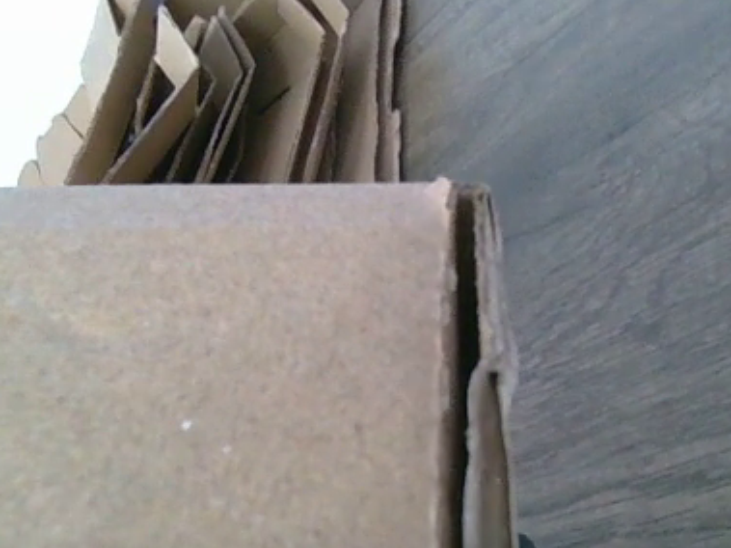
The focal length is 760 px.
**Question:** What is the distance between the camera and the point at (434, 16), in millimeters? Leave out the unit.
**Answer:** 419

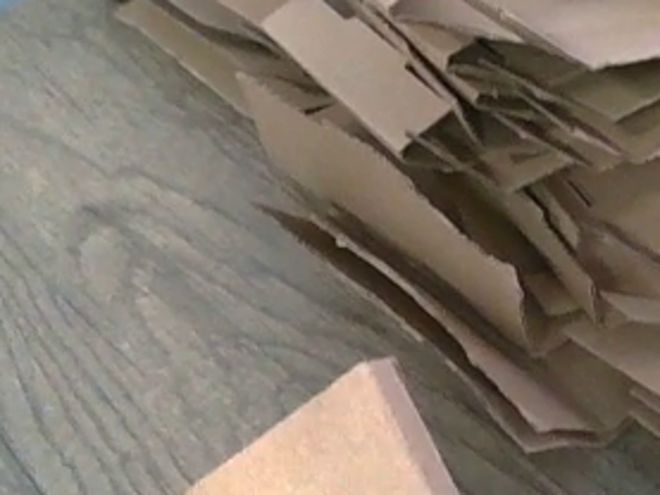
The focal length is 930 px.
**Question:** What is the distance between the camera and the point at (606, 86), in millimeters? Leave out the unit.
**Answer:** 366

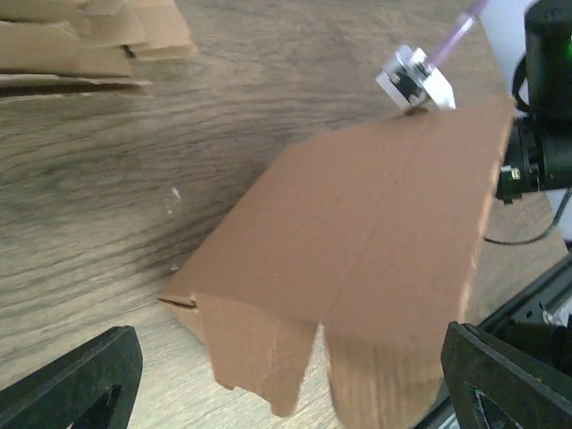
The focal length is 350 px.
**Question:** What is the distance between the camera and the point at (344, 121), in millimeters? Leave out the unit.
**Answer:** 413

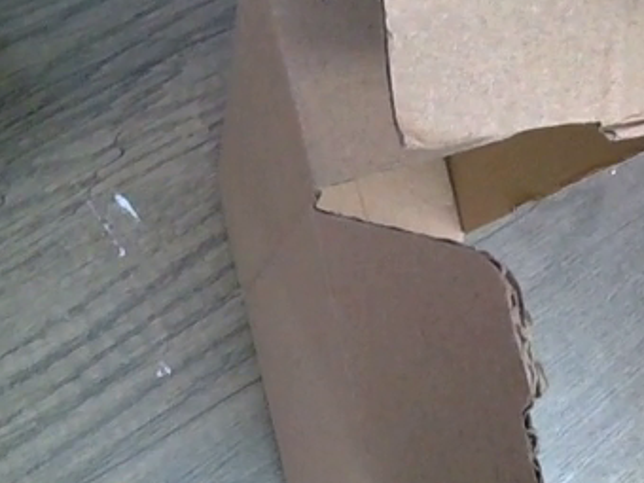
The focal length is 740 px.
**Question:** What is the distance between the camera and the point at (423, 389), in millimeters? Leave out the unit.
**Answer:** 108

